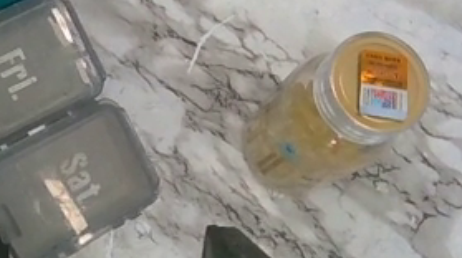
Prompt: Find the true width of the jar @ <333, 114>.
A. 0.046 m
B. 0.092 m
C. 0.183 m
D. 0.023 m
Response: A

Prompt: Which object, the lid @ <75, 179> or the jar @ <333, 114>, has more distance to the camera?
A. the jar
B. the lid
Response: A

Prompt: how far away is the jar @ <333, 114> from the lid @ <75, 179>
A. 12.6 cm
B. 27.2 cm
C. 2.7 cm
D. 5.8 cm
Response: A

